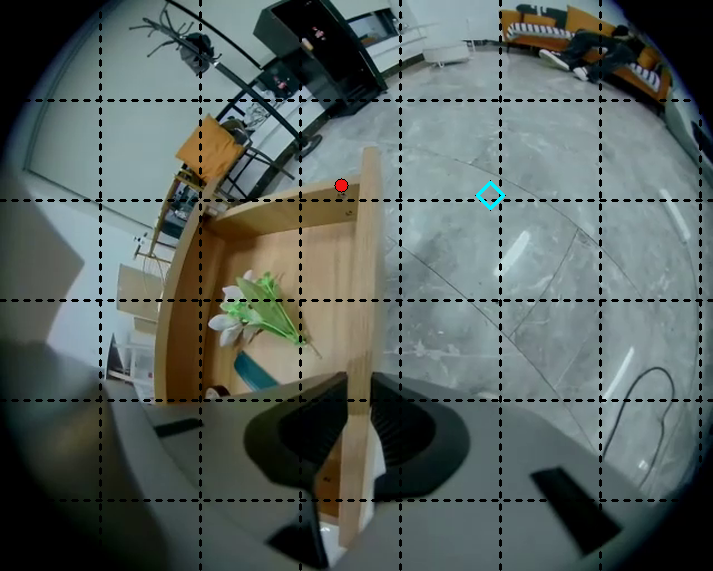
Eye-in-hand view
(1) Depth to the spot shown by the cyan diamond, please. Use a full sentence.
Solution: The camera is separated from the spot shown by the cyan diamond by 40.0 cm.
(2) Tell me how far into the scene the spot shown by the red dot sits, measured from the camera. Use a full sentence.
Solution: In this image, the depth of the spot shown by the red dot is roughly 15.2 cm.
